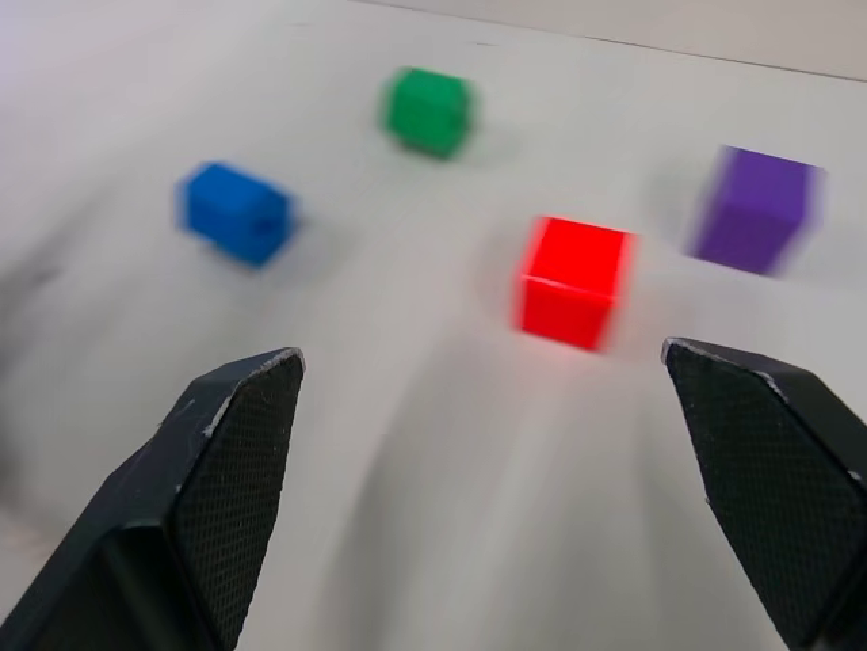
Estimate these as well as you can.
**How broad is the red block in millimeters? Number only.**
28

